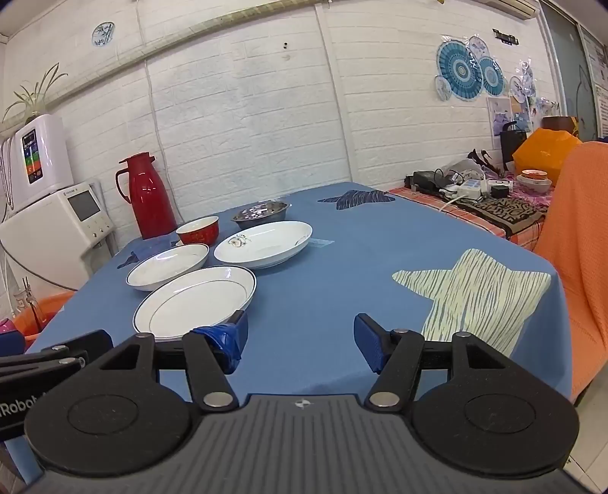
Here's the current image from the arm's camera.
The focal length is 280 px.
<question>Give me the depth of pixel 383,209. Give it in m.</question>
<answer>approximately 0.636 meters</answer>
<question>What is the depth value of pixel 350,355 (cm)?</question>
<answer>approximately 24.8 centimeters</answer>
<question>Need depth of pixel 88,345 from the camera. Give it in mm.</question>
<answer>approximately 111 millimeters</answer>
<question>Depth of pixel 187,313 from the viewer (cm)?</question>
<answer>approximately 35.4 centimeters</answer>
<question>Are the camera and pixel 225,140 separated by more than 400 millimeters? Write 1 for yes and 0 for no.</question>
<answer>1</answer>
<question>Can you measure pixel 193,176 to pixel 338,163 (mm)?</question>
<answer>approximately 548 millimeters</answer>
